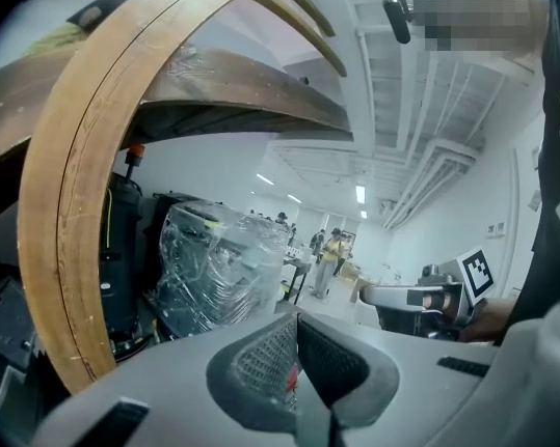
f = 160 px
Query: From where this photo was taken, how far away is point 241,298?
[A] 1.5 m [B] 0.7 m
Result: B
Query: From where this photo was taken, how far away is point 219,160?
[A] 1.0 m [B] 0.5 m [C] 2.0 m
Result: C
Query: From where this photo was taken, how far away is point 243,189?
[A] 4.4 m [B] 2.6 m
Result: B
Query: From where this photo was taken, how far away is point 228,129?
[A] 0.9 m [B] 1.7 m [C] 0.5 m [D] 3.3 m
Result: B
Query: From where this photo was taken, how far away is point 342,109?
[A] 2.7 m [B] 1.3 m [C] 10.3 m [D] 5.2 m
Result: B
Query: From where this photo was taken, how far away is point 165,280?
[A] 0.4 m [B] 0.7 m
Result: B
Query: How far does point 340,143 lie from the point of view of this shot?
[A] 2.2 m [B] 4.5 m
Result: A
